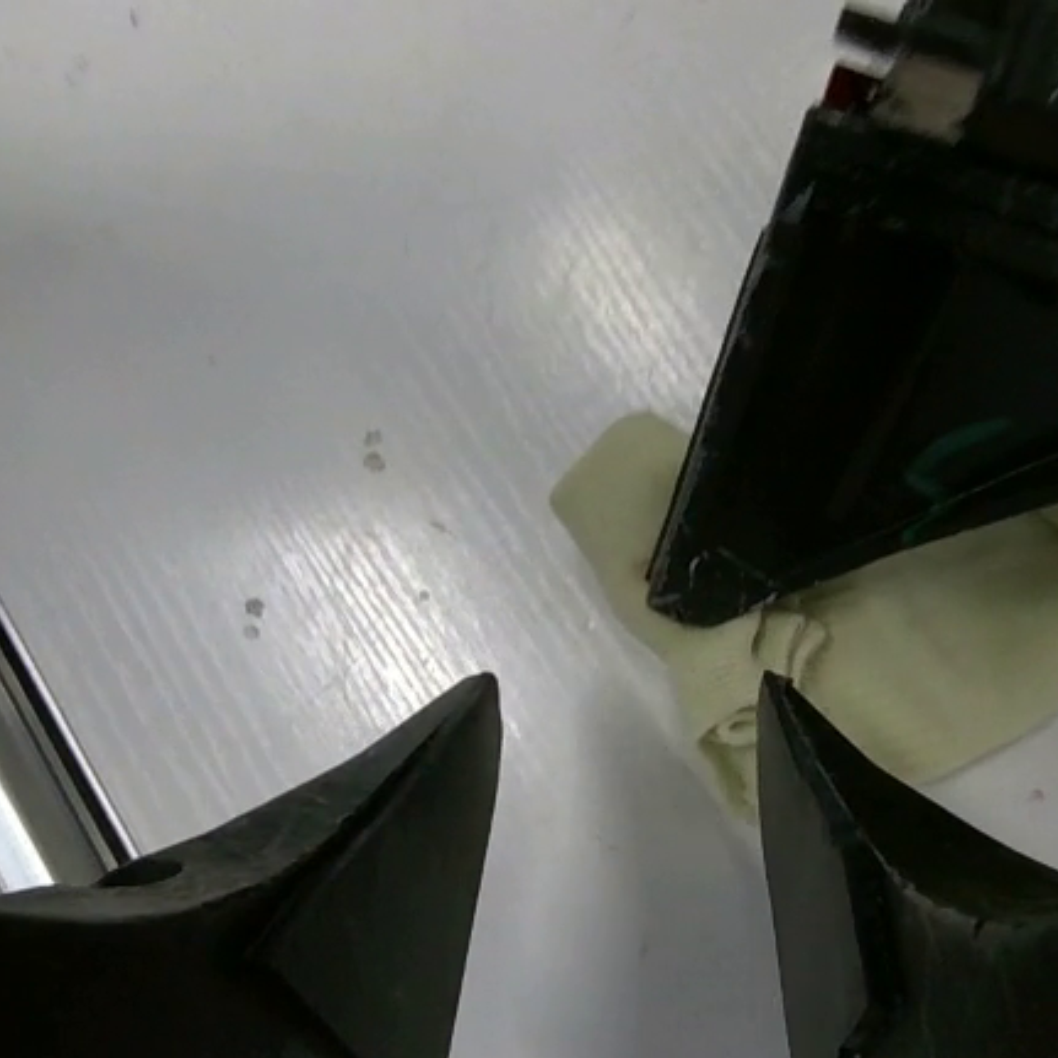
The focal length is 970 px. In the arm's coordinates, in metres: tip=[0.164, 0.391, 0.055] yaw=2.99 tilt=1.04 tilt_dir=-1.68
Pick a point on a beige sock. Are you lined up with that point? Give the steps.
Beige sock: at (963, 639)
Going straight down, the gripper lands at: (648, 712)
Offset right in the picture ≈ 0.062 m
Offset up in the picture ≈ 0.014 m
Picture right, in the arm's axes = (cos(yaw), sin(yaw)) = (cos(2.99), sin(2.99)) = (-0.989, 0.151)
Picture up, in the arm's axes = (-sin(yaw), cos(yaw)) = (-0.151, -0.989)
Move = offset right × picture right + offset up × picture up = 0.062 × (-0.989, 0.151) + 0.014 × (-0.151, -0.989) = (-0.063, -0.004) m
New position = tip + move = (0.164, 0.391) + (-0.063, -0.004) = (0.101, 0.387) m
Distance to move = √((-0.063)² + (-0.004)²) = 0.063 m
Lined up (within 0.02 m)? 0.063 ≥ 0.02, so no
